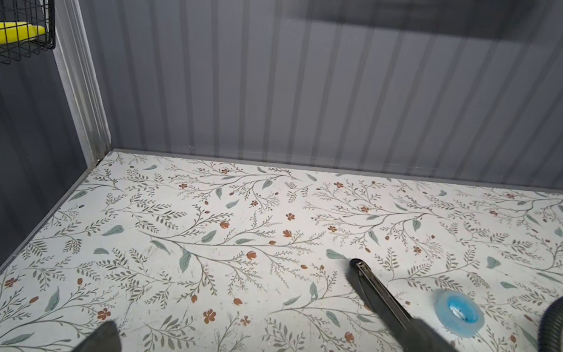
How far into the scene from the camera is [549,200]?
65.3 centimetres

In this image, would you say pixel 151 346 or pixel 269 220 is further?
pixel 269 220

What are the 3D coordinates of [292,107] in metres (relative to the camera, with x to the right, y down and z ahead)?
(0.021, -0.135, 0.609)

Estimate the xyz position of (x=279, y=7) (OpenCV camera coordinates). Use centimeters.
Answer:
(-0.6, -28.0, 50.6)

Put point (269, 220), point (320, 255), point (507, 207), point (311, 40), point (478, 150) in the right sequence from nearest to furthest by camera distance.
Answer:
point (320, 255)
point (269, 220)
point (311, 40)
point (507, 207)
point (478, 150)

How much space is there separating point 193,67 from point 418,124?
1.589ft

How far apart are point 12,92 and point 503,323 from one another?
2.532ft

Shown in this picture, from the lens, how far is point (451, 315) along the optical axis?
1.263 feet

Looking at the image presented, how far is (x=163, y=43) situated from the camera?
53.4 cm

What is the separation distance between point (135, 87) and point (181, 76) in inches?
4.08

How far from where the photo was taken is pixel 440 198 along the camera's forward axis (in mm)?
611

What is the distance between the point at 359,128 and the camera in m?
0.64

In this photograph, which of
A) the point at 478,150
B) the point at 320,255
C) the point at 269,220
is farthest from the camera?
the point at 478,150

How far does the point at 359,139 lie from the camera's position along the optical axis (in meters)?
0.65

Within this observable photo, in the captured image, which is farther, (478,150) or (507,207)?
(478,150)

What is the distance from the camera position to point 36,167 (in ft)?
1.55

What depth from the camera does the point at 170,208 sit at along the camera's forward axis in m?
0.49

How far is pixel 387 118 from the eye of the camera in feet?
2.05

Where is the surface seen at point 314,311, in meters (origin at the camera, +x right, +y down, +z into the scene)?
(0.042, 0.166, 0.382)

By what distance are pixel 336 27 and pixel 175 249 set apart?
45.3 cm

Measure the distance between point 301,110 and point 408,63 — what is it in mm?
218

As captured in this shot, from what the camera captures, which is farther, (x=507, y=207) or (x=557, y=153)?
(x=557, y=153)

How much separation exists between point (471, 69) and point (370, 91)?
0.19 m
